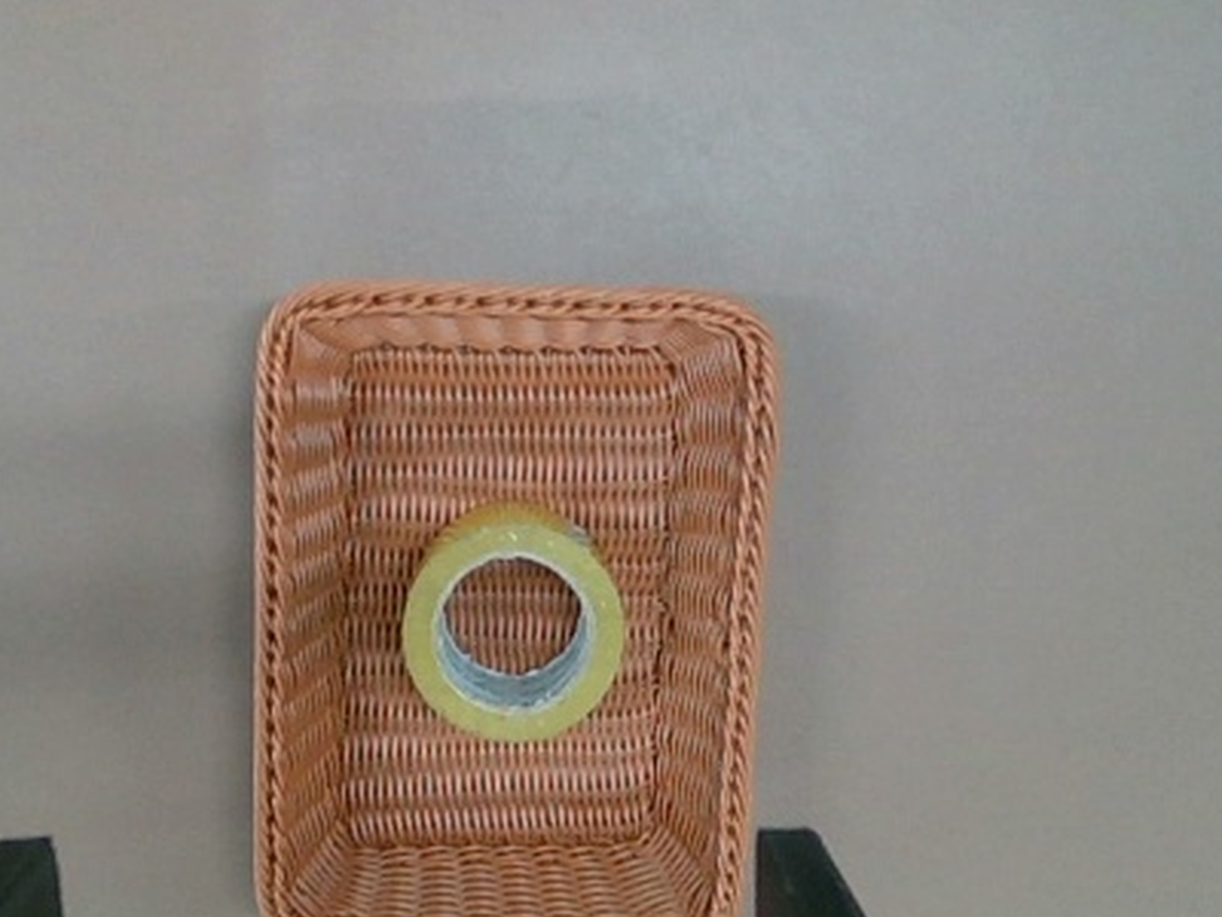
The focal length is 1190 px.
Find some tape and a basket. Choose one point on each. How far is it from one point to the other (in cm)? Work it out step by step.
Tape: at (502, 707), depth ≈ 59.9 cm
Basket: at (413, 839), depth ≈ 64.8 cm
Difference in the image plane ≈ 9.7 cm
Depth difference = 64.8 - 59.9 = 4.9 cm
Total distance = √(difference in the image plane² + depth difference²) = √(9.7² + 4.9²) = 10.9 cm
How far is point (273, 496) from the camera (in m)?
0.568
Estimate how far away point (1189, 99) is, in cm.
59.0
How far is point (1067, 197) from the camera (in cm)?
59.8
